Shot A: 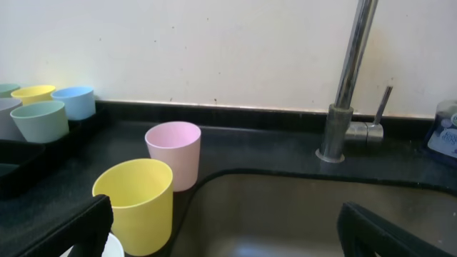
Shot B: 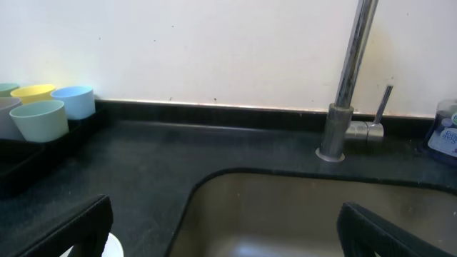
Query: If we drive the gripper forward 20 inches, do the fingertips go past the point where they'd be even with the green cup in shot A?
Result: yes
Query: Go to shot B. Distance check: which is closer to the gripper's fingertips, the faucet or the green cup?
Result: faucet
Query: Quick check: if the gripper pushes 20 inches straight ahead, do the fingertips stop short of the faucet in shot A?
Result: no
